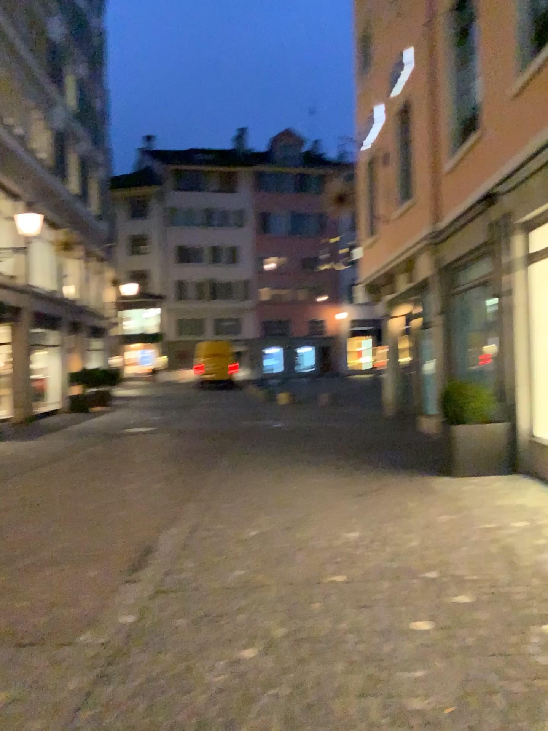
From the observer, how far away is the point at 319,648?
2.81 metres

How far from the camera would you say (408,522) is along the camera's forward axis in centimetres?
479

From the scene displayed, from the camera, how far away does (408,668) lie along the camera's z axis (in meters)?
2.59

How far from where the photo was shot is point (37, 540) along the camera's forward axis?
4.65 meters

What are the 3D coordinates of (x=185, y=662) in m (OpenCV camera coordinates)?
(-0.40, 1.40, 2.77)

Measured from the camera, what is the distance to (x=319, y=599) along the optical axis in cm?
335

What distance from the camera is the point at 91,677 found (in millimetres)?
2682

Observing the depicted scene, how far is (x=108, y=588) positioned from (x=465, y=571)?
7.23 feet

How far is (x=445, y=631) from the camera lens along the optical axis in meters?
2.92

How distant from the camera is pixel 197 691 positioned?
255cm

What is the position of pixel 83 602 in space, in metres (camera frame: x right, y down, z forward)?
(-1.10, 1.42, 3.52)

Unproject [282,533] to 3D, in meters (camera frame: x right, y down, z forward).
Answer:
(0.07, 1.35, 4.62)

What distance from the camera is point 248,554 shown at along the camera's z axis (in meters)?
4.23

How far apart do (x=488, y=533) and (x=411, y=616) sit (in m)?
1.65
